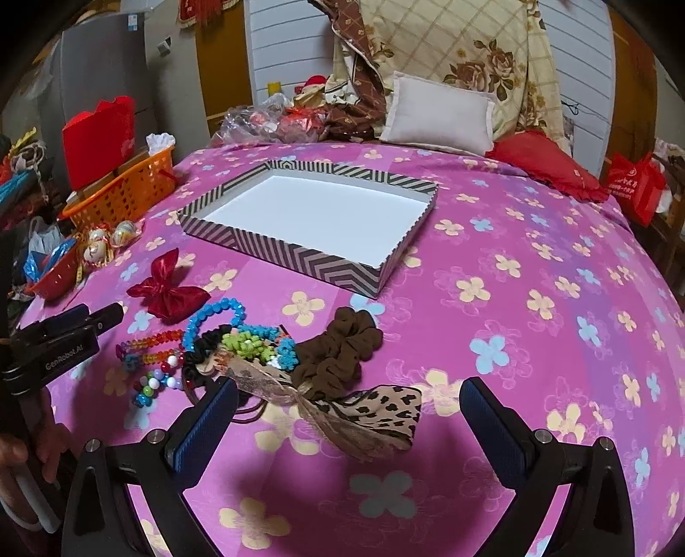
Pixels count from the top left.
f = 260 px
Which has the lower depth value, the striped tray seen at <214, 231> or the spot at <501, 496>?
The spot at <501, 496> is nearer.
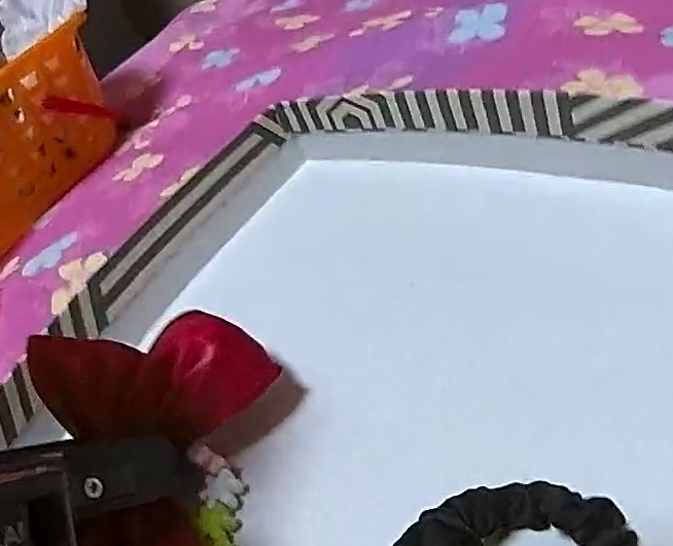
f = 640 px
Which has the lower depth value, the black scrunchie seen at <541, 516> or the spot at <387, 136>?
The black scrunchie seen at <541, 516> is nearer.
